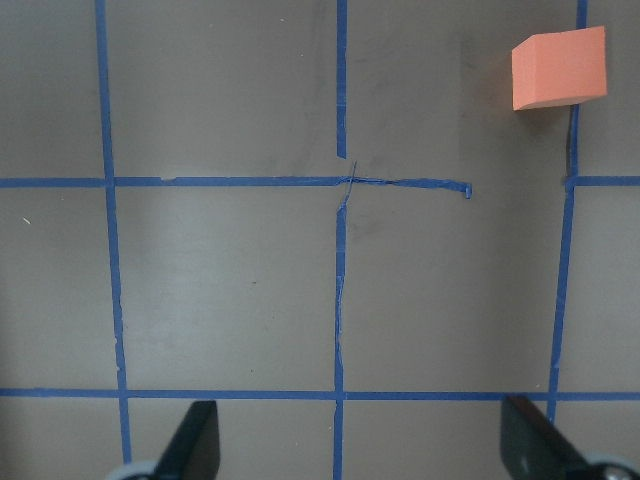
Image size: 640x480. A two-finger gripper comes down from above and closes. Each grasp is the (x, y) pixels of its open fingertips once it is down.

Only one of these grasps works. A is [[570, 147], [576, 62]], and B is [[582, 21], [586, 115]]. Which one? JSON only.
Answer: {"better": "B", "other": "finger_hits_object"}

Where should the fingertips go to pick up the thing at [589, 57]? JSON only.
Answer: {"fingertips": [[552, 113], [561, 28]]}

